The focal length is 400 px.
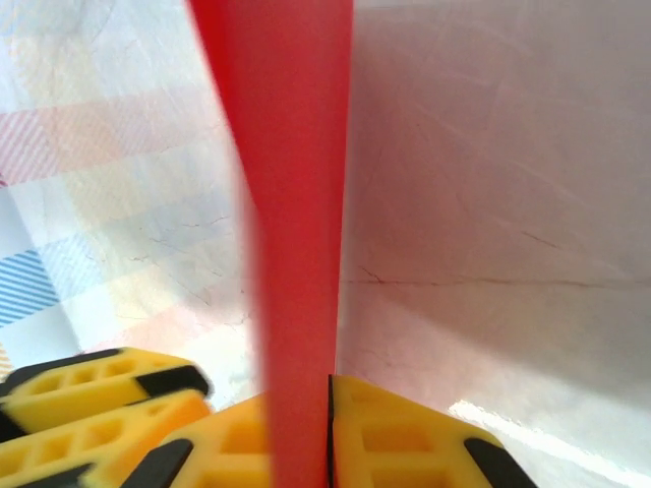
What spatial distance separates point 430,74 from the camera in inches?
3.19

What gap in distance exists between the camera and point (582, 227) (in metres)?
0.073

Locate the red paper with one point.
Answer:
[296, 203]

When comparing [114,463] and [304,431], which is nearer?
[304,431]

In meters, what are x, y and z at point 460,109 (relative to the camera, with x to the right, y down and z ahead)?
(0.028, -0.027, 0.080)

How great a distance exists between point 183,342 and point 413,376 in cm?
17.2

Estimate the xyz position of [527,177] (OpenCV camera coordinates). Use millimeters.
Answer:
(40, -13, 76)

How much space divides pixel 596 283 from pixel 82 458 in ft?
0.426

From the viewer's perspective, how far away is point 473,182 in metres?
0.084

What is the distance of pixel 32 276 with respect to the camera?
1.734ft

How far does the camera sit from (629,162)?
6.5 cm

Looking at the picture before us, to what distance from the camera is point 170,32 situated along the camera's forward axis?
0.135 metres

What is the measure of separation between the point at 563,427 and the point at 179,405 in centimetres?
10.5

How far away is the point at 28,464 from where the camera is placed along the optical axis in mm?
106

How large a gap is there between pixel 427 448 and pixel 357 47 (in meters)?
0.082

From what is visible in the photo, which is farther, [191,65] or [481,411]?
[191,65]

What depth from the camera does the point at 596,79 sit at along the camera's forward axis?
63mm

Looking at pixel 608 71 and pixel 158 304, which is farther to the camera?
pixel 158 304
